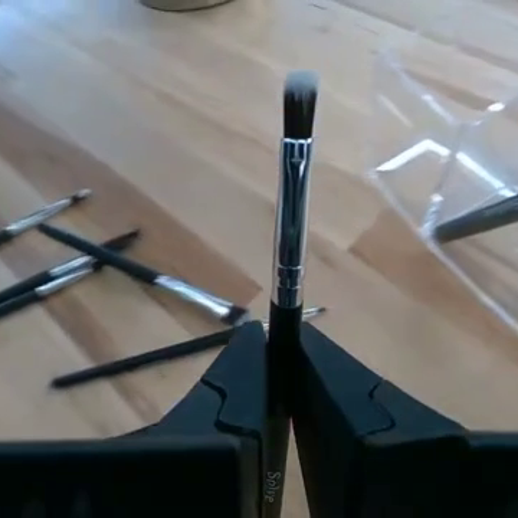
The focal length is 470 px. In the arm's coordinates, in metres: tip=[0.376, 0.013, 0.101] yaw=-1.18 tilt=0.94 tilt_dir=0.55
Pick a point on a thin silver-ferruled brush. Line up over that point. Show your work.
Thin silver-ferruled brush: pixel (289, 202)
Going straight down, the gripper lands at: (283, 339)
Gap right in the picture ≈ 0.006 m
Gap up in the picture ≈ 0.010 m
Picture right, in the arm's axes = (cos(yaw), sin(yaw)) = (cos(-1.18), sin(-1.18)) = (0.381, -0.925)
Picture up, in the arm's axes = (-sin(yaw), cos(yaw)) = (0.925, 0.381)
Move = gap right * picture right + gap up * picture up = 0.006 * (0.381, -0.925) + 0.010 * (0.925, 0.381) = (0.012, -0.002) m
Goal = tip + move = (0.376, 0.013) + (0.012, -0.002) = (0.388, 0.011) m
Length of the move = sqrt(0.012^2 + (-0.002)^2) = 0.012 m
Lined up before the move (within 0.02 m)? 0.012 < 0.02, so yes
